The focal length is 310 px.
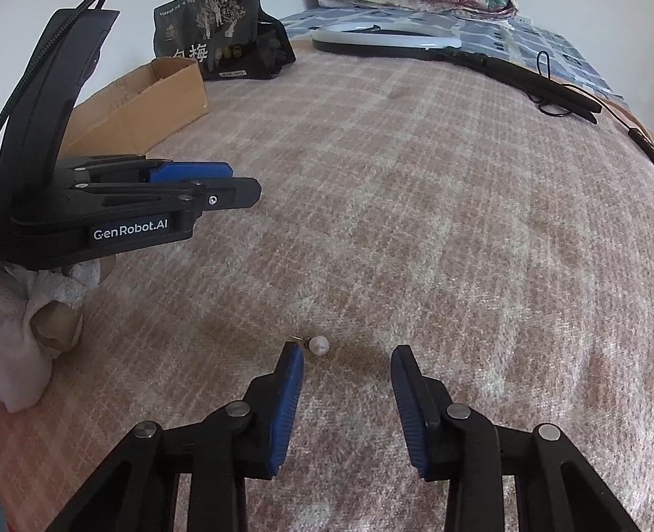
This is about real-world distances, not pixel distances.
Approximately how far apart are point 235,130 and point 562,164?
0.953 feet

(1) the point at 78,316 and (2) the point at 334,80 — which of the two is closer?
(1) the point at 78,316

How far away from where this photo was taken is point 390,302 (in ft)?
0.475

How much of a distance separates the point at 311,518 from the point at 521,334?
0.404ft

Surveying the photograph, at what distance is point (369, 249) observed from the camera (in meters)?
0.164

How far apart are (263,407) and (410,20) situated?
0.932 m

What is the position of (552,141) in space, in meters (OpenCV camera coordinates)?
(0.208, -0.117, 0.219)

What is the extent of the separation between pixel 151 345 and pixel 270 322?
0.069m

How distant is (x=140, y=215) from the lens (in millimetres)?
103

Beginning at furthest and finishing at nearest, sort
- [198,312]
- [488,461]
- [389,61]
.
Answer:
[389,61], [198,312], [488,461]

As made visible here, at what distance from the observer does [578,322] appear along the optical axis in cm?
12.2

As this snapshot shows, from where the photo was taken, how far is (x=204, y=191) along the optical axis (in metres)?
0.142

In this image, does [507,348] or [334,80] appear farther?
[334,80]

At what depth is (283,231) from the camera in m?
0.178

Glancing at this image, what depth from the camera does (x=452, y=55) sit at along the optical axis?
34.0 centimetres

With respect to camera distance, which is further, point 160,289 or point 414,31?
point 414,31

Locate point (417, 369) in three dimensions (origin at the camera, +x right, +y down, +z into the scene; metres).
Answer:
(0.028, 0.033, 0.092)

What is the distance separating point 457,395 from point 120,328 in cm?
18.0

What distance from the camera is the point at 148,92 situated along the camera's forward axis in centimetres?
22.9

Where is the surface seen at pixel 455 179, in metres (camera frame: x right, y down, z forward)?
(0.086, -0.058, 0.192)

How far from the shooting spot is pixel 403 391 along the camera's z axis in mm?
91

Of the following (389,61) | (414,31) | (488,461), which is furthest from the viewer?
(414,31)

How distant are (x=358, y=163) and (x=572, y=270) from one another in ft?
0.513
